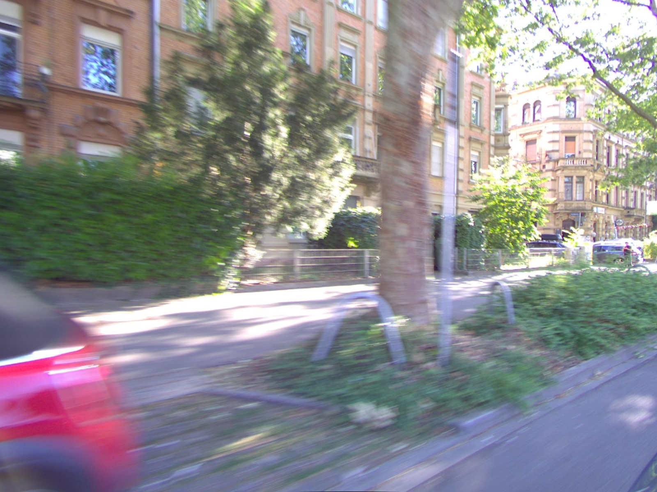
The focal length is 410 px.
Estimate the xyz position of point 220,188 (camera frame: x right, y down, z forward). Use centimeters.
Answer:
(-238, -123, 912)

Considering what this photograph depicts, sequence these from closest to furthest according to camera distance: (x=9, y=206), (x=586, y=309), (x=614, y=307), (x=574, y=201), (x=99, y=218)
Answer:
(x=586, y=309)
(x=614, y=307)
(x=9, y=206)
(x=99, y=218)
(x=574, y=201)

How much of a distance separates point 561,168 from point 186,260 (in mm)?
37240

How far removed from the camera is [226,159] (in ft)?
33.0

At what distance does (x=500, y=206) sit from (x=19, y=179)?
16727 millimetres

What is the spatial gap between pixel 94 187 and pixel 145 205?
91 centimetres

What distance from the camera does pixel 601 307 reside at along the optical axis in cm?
571

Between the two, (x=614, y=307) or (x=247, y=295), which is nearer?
(x=614, y=307)

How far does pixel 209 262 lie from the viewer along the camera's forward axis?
30.7 ft

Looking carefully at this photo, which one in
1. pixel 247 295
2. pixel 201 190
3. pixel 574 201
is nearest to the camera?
pixel 247 295

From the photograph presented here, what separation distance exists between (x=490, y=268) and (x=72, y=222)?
47.2ft

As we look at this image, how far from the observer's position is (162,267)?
347 inches

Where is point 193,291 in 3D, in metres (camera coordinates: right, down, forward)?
(-2.97, 0.97, 9.19)

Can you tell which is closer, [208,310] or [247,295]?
[208,310]

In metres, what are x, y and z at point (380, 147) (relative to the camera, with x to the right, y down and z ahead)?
(0.57, -1.03, 4.41)

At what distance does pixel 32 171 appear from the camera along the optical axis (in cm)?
751

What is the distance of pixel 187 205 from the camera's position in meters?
8.88

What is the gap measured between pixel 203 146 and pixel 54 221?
3.01 metres

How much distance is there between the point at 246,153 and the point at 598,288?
7.13m

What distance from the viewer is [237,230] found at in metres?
9.80

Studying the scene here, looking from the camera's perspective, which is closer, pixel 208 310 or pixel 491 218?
pixel 208 310

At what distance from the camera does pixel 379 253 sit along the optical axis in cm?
477

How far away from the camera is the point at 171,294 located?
8.90 metres
